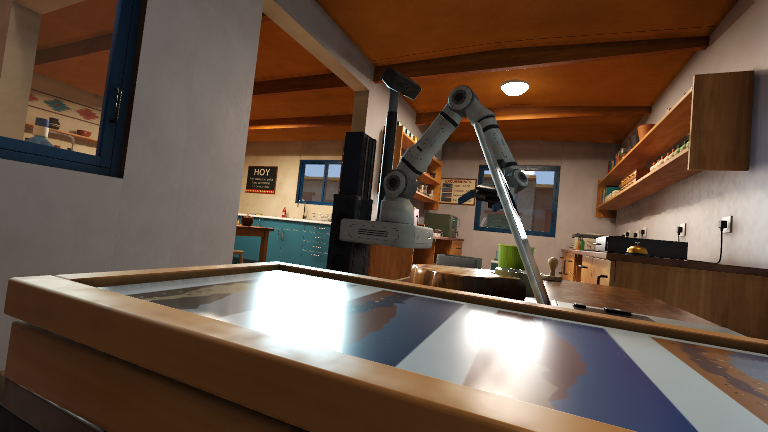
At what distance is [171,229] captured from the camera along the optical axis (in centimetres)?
145.5

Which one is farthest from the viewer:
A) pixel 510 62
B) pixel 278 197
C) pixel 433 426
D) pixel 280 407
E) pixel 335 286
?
pixel 278 197

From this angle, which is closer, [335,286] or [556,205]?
[335,286]

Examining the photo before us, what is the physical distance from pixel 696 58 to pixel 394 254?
99.78 inches

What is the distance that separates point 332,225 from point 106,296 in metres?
1.27

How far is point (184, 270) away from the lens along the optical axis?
27.7 cm

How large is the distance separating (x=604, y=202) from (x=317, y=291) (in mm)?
4283

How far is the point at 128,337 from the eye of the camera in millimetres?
151

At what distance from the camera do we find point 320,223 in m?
5.30

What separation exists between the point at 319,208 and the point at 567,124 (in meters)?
3.94

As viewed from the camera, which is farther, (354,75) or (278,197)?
(278,197)

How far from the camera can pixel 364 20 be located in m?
2.37

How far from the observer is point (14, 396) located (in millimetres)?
189

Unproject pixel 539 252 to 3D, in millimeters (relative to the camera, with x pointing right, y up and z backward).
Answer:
(2054, -482, -4543)

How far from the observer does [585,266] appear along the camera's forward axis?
222.1cm

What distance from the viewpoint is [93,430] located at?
0.16 meters

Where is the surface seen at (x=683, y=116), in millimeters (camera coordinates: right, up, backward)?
(1749, 581, -2008)

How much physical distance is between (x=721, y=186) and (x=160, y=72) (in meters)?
2.73

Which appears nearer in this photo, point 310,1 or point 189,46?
point 189,46

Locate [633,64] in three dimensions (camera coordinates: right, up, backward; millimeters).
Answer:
(1826, 1109, -2517)

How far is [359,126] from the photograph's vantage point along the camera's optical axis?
2972mm

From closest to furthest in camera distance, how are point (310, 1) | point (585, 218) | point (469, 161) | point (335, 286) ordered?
point (335, 286), point (310, 1), point (585, 218), point (469, 161)

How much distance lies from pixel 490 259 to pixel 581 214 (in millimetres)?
1274
